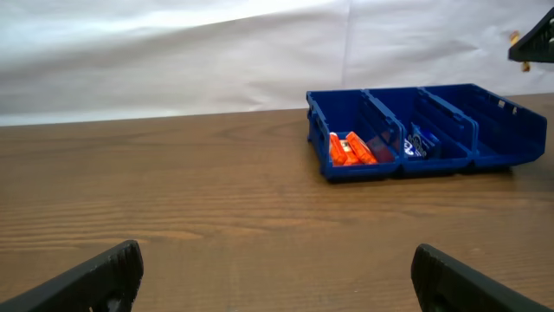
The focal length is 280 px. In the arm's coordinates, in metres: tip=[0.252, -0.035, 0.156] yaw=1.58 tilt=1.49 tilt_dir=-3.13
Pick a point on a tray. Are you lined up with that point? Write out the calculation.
Tray: pixel (475, 162)
Where the gripper would land if lowered vertically: below the image
Error right in the image ≈ 0.257 m
Error up in the image ≈ 0.271 m
Image right, in the arm's axes = (cos(yaw), sin(yaw)) = (cos(1.58), sin(1.58)) = (-0.009, 1.000)
Image up, in the arm's axes = (-sin(yaw), cos(yaw)) = (-1.000, -0.009)
Move = error right · image right + error up · image up = 0.257 · (-0.009, 1.000) + 0.271 · (-1.000, -0.009) = (-0.273, 0.255) m
Goal = tip + move = (0.252, -0.035) + (-0.273, 0.255) = (-0.021, 0.220) m
Length of the move = √((-0.273)² + 0.255²) = 0.374 m
Lined up (within 0.02 m)? 0.374 ≥ 0.02, so no
